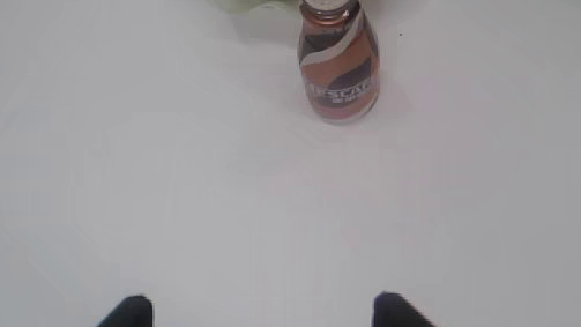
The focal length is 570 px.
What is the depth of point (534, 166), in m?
0.424
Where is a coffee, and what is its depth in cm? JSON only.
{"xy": [339, 56], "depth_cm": 36.8}
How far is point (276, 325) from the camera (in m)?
0.434
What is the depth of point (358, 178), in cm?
45.0
